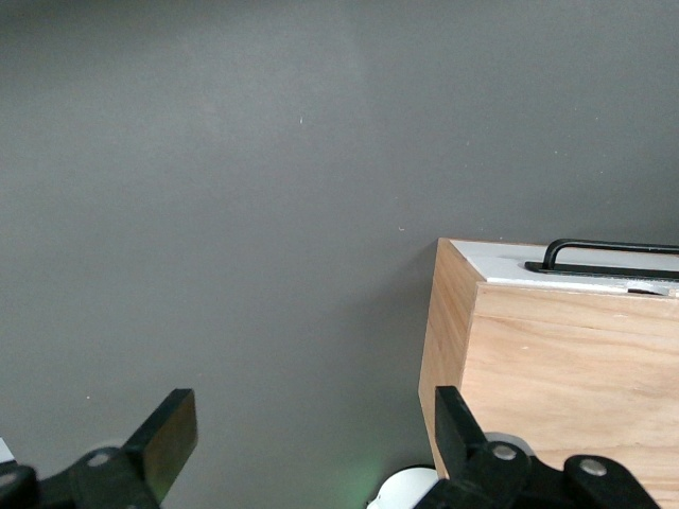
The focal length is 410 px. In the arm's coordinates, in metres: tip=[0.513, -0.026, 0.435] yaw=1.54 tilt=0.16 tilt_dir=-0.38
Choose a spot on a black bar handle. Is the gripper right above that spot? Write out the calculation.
Black bar handle: at (562, 243)
Going straight down, the gripper lands at: (352, 228)
Gap right in the image ≈ 0.225 m
Gap up in the image ≈ 0.009 m (as if seen from straight overhead; perspective puts the point's pixel below the landing spot)
Image right, in the arm's axes = (cos(yaw), sin(yaw)) = (cos(1.54), sin(1.54)) = (0.031, 1.000)
Image up, in the arm's axes = (-sin(yaw), cos(yaw)) = (-1.000, 0.031)
Move = gap right × image right + gap up × image up = 0.225 × (0.031, 1.000) + 0.009 × (-1.000, 0.031) = (-0.002, 0.225) m
Goal = tip + move = (0.513, -0.026) + (-0.002, 0.225) = (0.511, 0.199) m
Distance to move = √((-0.002)² + 0.225²) = 0.225 m
Lined up (within 0.02 m)? 0.225 ≥ 0.02, so no
